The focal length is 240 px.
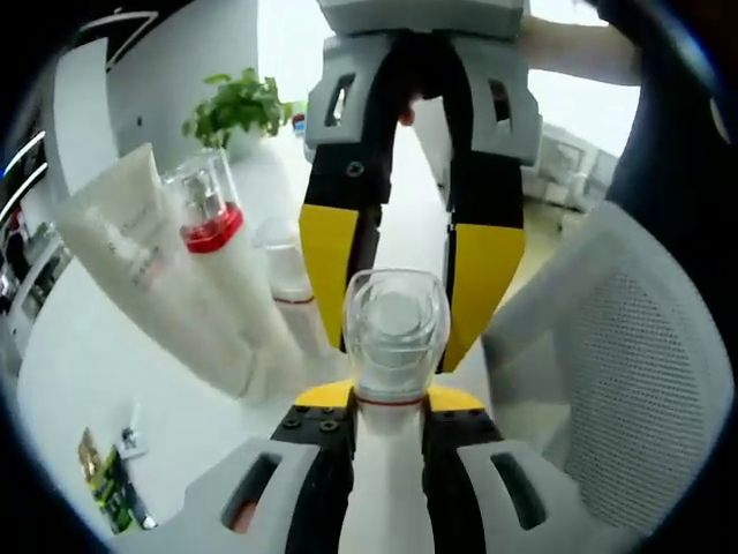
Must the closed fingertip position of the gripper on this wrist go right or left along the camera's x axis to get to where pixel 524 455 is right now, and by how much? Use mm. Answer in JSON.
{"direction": "right", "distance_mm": 44}

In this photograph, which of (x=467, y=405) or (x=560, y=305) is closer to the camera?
(x=467, y=405)

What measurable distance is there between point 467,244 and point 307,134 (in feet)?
0.21

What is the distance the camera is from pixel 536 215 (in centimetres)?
207.7

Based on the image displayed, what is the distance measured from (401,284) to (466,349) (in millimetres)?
30

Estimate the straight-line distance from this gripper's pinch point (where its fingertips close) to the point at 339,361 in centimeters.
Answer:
8.0

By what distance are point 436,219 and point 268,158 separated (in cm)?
58.5

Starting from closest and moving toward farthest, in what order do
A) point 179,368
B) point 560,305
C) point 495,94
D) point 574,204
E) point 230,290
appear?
1. point 495,94
2. point 230,290
3. point 560,305
4. point 179,368
5. point 574,204

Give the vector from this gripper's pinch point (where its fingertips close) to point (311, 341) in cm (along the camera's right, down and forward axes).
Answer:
(-4.3, -0.4, 4.4)

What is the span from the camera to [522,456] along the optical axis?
0.04 m

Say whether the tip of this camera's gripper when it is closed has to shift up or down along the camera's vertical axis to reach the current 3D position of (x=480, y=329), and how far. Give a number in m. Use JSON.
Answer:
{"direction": "up", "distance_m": 0.034}

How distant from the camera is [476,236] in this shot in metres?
0.07

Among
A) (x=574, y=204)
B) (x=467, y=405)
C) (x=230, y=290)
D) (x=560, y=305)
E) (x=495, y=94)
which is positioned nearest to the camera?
(x=495, y=94)

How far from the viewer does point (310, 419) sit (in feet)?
0.25

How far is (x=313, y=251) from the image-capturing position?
0.08 m

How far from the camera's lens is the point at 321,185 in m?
0.07

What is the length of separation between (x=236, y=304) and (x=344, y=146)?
4.71 inches

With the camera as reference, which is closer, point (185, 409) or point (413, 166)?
point (185, 409)

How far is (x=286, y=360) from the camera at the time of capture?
195 mm

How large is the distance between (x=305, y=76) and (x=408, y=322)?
2.42 m

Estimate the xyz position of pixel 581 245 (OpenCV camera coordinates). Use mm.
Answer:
(154, -23, 133)

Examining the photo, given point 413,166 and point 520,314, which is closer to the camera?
point 520,314

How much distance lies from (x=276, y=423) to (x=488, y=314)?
0.17m

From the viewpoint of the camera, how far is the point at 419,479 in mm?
125

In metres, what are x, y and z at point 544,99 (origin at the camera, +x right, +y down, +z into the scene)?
(1.667, -1.726, 1.479)

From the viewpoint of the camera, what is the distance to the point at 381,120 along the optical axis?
7.3 centimetres

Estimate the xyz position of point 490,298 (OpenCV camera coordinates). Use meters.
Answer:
(0.034, 0.007, 0.067)
